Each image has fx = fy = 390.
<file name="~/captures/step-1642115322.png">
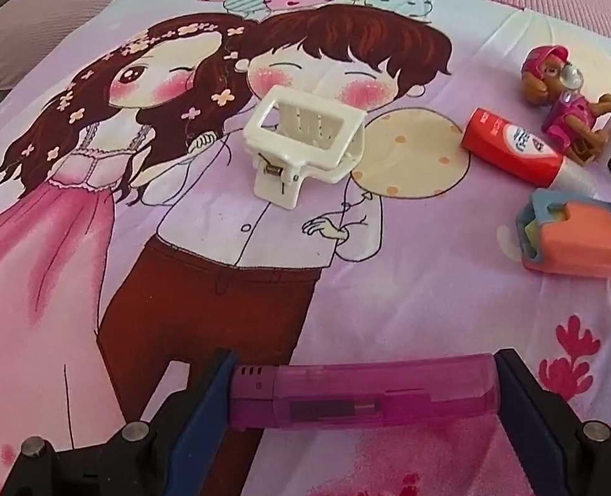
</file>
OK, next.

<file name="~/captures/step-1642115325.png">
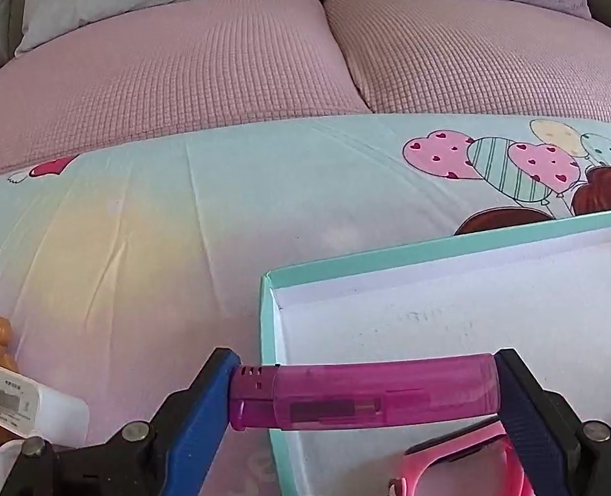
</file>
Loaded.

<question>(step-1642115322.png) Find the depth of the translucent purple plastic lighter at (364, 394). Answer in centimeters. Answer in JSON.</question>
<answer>{"estimate_cm": 10.0}</answer>
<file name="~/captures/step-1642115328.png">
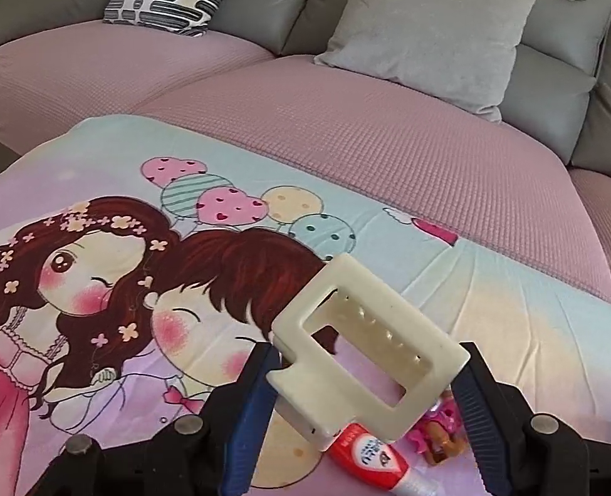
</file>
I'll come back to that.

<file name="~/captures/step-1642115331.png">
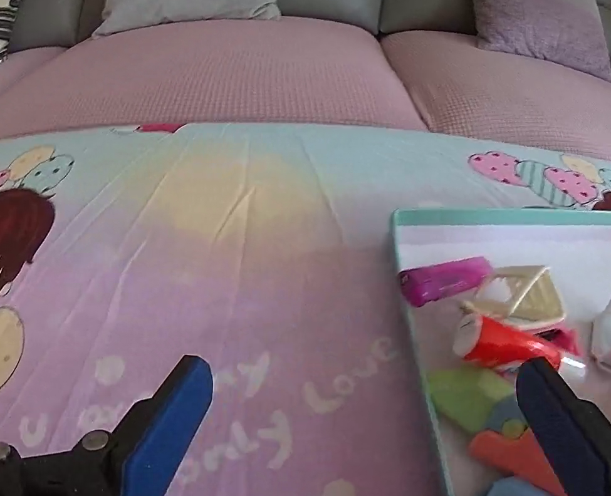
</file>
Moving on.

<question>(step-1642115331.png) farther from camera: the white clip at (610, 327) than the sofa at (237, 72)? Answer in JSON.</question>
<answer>{"estimate": false}</answer>
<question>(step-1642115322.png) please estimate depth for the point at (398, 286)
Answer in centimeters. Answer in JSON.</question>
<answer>{"estimate_cm": 14.6}</answer>
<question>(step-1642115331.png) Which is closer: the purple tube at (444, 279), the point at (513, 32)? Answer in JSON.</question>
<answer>{"estimate": "purple tube at (444, 279)"}</answer>
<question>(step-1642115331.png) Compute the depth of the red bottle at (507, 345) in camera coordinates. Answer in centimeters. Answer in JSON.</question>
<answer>{"estimate_cm": 14.4}</answer>
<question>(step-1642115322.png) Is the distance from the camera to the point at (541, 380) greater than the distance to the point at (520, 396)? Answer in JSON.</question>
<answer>{"estimate": true}</answer>
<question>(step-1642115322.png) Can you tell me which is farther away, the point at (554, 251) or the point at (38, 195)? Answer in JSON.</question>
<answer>{"estimate": "point at (38, 195)"}</answer>
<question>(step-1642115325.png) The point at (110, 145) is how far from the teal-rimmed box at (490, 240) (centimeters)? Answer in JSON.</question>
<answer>{"estimate_cm": 33.6}</answer>
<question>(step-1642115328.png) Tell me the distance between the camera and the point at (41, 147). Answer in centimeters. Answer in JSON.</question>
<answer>{"estimate_cm": 36.8}</answer>
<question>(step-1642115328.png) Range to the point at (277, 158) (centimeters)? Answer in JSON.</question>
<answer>{"estimate_cm": 45.5}</answer>
